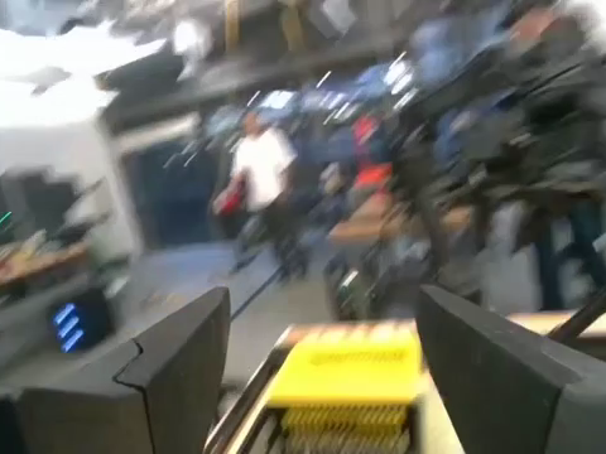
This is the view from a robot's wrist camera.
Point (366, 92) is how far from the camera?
Around 4.27m
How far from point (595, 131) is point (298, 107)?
Around 4.16m
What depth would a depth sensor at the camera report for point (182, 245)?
Around 4.88m
